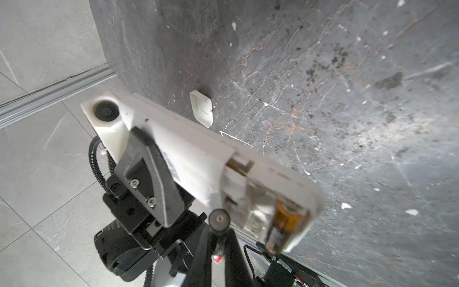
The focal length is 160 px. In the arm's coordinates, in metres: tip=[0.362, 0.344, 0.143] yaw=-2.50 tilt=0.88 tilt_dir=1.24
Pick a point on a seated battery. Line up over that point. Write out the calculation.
Seated battery: pixel (285, 223)
Going straight down, the gripper lands at: (314, 119)
Gap right in the image: about 0.020 m (as if seen from straight overhead; perspective puts the point's pixel left of the landing spot)
Gap up in the image: about 0.043 m (as if seen from straight overhead; perspective puts the point's pixel below the landing spot)
Image right, in the arm's axes = (cos(yaw), sin(yaw)) = (cos(-2.50), sin(-2.50)) = (-0.801, -0.598)
Image up, in the arm's axes = (-sin(yaw), cos(yaw)) = (0.598, -0.801)
Move = gap right * image right + gap up * image up = 0.020 * (-0.801, -0.598) + 0.043 * (0.598, -0.801) = (0.010, -0.046) m
Target = tip + move = (0.362, 0.344) + (0.010, -0.046) = (0.372, 0.298) m
Distance to move = sqrt(0.010^2 + (-0.046)^2) = 0.047 m
Lined up already (within 0.02 m)? 0.047 >= 0.02, so no
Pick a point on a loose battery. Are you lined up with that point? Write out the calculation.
Loose battery: pixel (220, 220)
Going straight down, the gripper lands at: (314, 119)
Gap right in the image: about -0.002 m
Gap up in the image: about 0.021 m (as if seen from straight overhead; perspective puts the point's pixel below the landing spot)
Image right, in the arm's axes = (cos(yaw), sin(yaw)) = (cos(-2.50), sin(-2.50)) = (-0.801, -0.598)
Image up, in the arm's axes = (-sin(yaw), cos(yaw)) = (0.598, -0.801)
Move = gap right * image right + gap up * image up = -0.002 * (-0.801, -0.598) + 0.021 * (0.598, -0.801) = (0.014, -0.016) m
Target = tip + move = (0.362, 0.344) + (0.014, -0.016) = (0.376, 0.328) m
Distance to move = sqrt(0.014^2 + (-0.016)^2) = 0.021 m
Lined up (within 0.02 m)? 0.021 >= 0.02, so no
